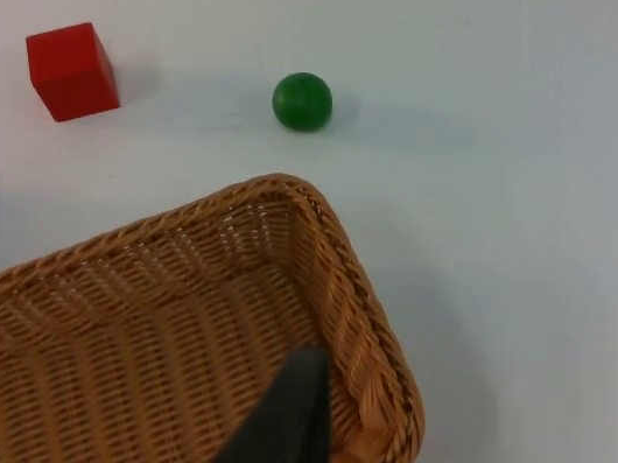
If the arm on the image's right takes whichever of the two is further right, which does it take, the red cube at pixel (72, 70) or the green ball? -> the green ball
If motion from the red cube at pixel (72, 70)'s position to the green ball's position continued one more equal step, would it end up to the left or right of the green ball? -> right
